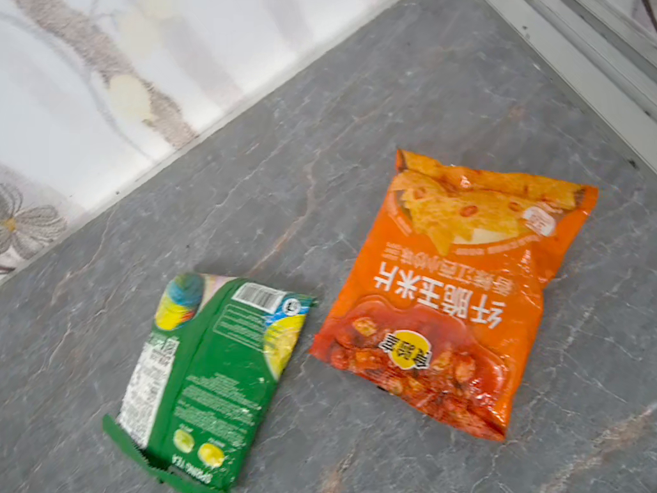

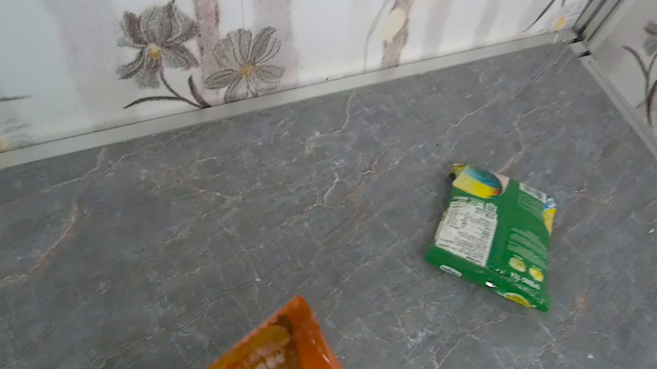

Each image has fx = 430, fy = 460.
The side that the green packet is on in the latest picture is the right.
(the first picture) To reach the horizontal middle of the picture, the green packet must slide right.
